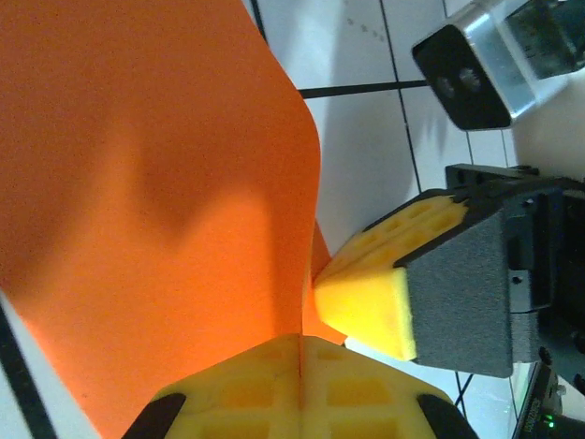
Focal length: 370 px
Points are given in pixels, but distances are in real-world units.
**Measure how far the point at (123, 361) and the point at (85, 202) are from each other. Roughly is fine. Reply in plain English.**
distance from the point at (123, 361) to the point at (85, 202) is roughly 0.04 m

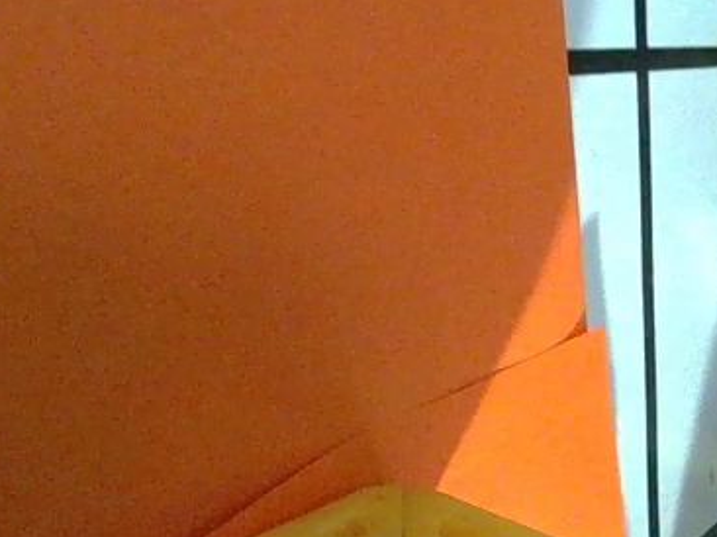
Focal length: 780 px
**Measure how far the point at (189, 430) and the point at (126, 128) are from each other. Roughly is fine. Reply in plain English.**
distance from the point at (189, 430) to the point at (126, 128) is roughly 0.03 m

